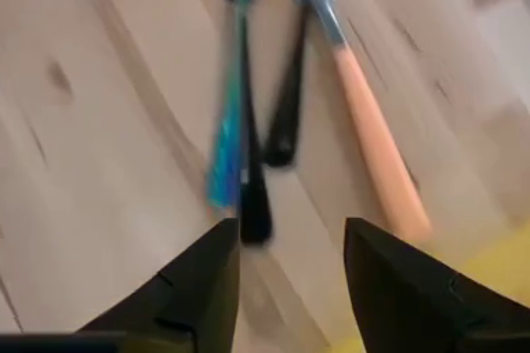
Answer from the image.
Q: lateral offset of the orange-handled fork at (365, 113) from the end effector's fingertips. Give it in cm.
right 4.7 centimeters
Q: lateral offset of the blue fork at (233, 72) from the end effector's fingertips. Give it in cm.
left 2.6 centimeters
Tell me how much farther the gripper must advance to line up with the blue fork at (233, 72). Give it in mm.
roughly 164 millimeters
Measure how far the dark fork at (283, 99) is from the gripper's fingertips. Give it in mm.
roughly 157 millimeters
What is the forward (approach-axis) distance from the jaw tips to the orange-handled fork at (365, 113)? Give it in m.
roughly 0.148 meters
